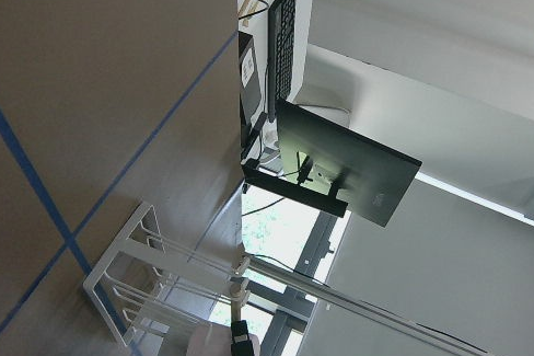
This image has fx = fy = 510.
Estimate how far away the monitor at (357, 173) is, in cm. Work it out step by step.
Actual size ≈ 30.9 cm
Opposite edges: (279, 138), (403, 194)
Apparent size = √((403 − 279)² + (194 − 138)²) = 136 px
Depth = focal length × actual size / apparent size = 510 × 30.9 / 136 = 115.9 cm
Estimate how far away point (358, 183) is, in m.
1.195
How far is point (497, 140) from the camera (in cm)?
242.5
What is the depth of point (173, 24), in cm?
59.2
